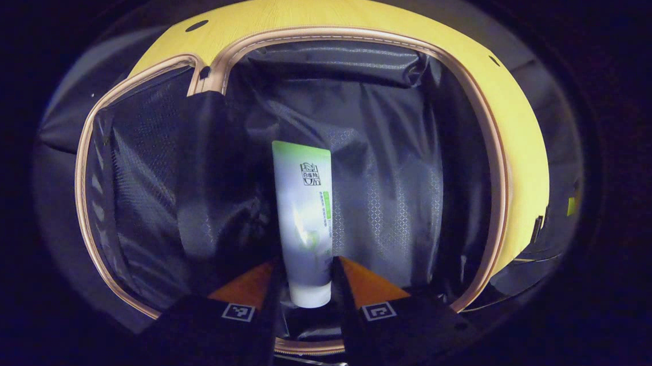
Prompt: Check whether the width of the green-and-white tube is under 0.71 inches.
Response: No

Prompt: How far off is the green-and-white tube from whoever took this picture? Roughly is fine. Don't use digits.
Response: Four inches

